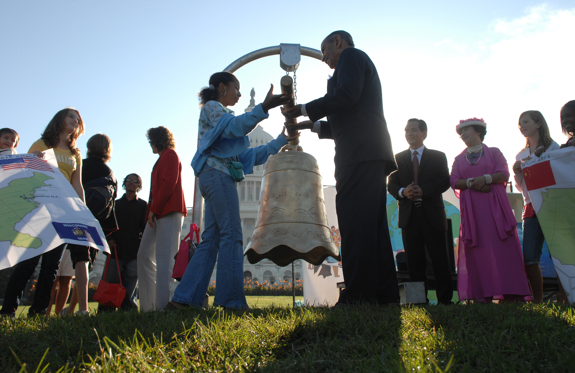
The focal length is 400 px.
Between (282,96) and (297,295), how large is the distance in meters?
14.8

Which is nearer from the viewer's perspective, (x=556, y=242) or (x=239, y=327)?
(x=239, y=327)

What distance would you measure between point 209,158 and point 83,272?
5.42 feet

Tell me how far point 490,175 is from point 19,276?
4350 millimetres

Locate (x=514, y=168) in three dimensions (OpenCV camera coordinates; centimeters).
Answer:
(241, -19, 424)

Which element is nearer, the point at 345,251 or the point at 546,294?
the point at 345,251

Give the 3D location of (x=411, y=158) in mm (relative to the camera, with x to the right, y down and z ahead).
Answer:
(1360, -312, 4390)

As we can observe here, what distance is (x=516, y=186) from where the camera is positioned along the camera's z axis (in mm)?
4295

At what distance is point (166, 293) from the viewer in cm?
395

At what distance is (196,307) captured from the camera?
107 inches

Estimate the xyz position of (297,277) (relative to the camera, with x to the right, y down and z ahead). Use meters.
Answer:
(0.77, 7.22, 32.03)

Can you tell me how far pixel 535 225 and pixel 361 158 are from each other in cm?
217

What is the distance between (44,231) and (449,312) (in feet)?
7.61

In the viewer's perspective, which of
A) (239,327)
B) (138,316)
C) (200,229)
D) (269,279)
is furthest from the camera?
(269,279)

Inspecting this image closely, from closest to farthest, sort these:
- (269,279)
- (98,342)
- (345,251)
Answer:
(98,342)
(345,251)
(269,279)

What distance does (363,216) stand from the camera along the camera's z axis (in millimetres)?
2908

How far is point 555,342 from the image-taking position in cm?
134

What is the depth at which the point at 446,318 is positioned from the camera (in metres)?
1.94

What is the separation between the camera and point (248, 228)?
62.1 metres

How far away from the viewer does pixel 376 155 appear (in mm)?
2959

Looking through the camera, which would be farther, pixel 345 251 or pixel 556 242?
pixel 556 242

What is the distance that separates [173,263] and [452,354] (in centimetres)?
329

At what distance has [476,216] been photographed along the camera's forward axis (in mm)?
3987
